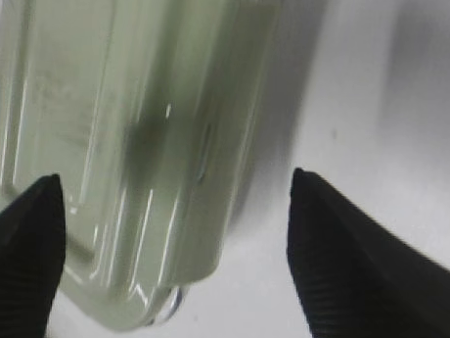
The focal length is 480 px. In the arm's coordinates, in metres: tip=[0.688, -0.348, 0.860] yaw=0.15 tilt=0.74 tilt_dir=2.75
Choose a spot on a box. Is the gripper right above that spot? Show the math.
Box: pixel (118, 84)
Spot straight below the gripper: (291, 162)
Gap right in the picture ≈ -0.036 m
Gap up in the picture ≈ 0.030 m
Picture right, in the arm's axes = (cos(yaw), sin(yaw)) = (cos(0.15), sin(0.15)) = (0.989, 0.149)
Picture up, in the arm's axes = (-sin(yaw), cos(yaw)) = (-0.149, 0.989)
Move = gap right × picture right + gap up × picture up = -0.036 × (0.989, 0.149) + 0.030 × (-0.149, 0.989) = (-0.040, 0.024) m
Goal = tip + move = (0.688, -0.348) + (-0.040, 0.024) = (0.648, -0.324) m
Distance to move = √((-0.040)² + 0.024²) = 0.047 m
Lined up (within 0.02 m)? 0.047 ≥ 0.02, so no
